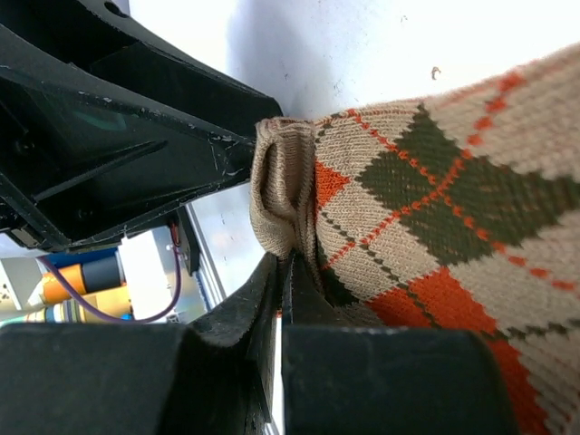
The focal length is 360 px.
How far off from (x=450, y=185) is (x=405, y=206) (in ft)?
0.048

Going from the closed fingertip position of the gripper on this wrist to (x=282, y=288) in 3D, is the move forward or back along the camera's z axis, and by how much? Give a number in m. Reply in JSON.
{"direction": "back", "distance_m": 0.036}

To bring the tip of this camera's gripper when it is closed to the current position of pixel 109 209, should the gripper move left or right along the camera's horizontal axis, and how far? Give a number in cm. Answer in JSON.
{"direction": "left", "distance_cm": 6.9}

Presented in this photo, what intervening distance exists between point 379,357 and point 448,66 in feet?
0.226

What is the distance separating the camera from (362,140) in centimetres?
9.6

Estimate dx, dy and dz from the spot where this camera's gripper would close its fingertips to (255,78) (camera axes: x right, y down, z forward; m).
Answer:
(-0.015, -0.083, 0.018)

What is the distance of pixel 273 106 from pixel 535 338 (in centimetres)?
11.8

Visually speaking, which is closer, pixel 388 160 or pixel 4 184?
pixel 388 160

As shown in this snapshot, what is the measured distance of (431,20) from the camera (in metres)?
0.078

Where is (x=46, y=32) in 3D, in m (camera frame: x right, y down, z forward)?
(-0.096, -0.070, 0.134)

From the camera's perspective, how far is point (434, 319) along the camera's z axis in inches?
3.42

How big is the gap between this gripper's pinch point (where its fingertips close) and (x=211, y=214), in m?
0.174

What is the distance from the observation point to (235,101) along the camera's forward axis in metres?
0.144

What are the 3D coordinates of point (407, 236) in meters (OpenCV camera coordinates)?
(0.028, 0.005, 0.089)

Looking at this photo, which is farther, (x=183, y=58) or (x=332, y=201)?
(x=183, y=58)

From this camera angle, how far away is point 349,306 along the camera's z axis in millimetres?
116

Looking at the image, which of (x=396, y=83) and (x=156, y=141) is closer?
(x=396, y=83)

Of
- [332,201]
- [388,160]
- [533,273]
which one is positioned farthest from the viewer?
[332,201]

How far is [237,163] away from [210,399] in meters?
0.090

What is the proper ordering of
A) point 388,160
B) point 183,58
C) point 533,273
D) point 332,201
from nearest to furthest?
1. point 533,273
2. point 388,160
3. point 332,201
4. point 183,58

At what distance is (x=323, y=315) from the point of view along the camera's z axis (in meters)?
0.082

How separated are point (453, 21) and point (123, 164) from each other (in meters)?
0.112

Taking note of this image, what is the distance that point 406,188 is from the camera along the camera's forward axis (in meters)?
0.087

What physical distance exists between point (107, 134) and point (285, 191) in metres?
0.064

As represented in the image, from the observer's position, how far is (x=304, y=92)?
13.2 centimetres

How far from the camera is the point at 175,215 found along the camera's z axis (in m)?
0.427

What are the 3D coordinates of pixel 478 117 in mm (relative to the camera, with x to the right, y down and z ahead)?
(34, -19, 67)
